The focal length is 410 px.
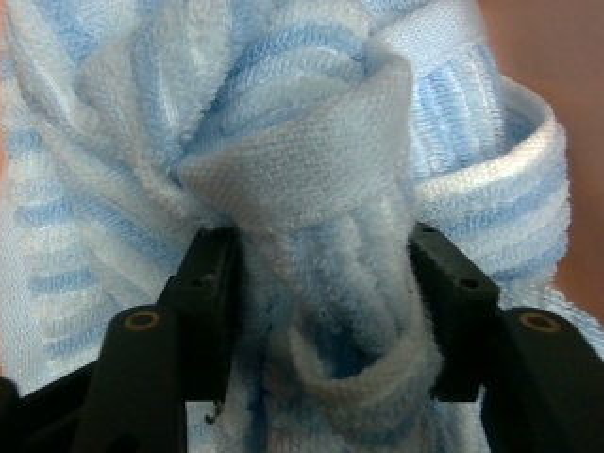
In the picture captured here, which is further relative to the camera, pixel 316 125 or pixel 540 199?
pixel 540 199

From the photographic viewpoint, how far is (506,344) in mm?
67

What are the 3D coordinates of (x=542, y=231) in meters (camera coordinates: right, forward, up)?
(0.058, 0.103, -0.001)

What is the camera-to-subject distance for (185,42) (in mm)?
84

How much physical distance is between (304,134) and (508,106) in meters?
0.07

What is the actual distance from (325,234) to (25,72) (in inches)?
3.11

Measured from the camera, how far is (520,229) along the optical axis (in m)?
0.10

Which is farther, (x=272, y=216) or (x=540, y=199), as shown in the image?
(x=540, y=199)

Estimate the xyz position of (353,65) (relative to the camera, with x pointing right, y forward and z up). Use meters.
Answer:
(0.011, 0.093, 0.036)

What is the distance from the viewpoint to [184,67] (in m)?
0.08

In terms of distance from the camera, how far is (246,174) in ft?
0.26

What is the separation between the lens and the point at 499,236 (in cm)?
10.0

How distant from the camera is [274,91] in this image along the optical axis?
0.09 metres

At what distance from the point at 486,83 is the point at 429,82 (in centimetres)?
1.4

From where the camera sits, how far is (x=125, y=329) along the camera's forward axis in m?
0.06

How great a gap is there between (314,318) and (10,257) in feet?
0.26

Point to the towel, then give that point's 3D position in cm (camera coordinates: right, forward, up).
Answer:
(285, 170), at (-0.3, 7.8, 1.1)
